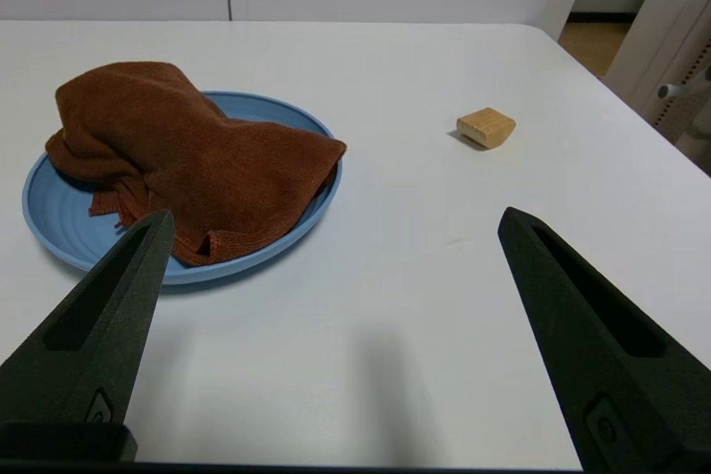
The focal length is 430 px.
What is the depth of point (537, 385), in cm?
19.6
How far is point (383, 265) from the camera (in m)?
0.25
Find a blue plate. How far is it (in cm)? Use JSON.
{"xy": [58, 210], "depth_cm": 26.7}
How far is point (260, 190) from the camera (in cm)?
23.4
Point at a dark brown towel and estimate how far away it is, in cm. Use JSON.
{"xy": [189, 155], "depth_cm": 23.9}
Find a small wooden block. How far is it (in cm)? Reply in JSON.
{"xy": [486, 126], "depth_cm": 33.0}
